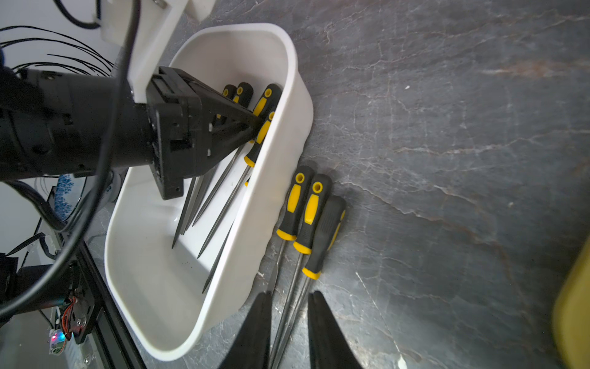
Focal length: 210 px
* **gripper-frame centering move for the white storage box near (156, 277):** left 0.141 m and down 0.093 m
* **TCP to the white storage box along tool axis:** 0.090 m
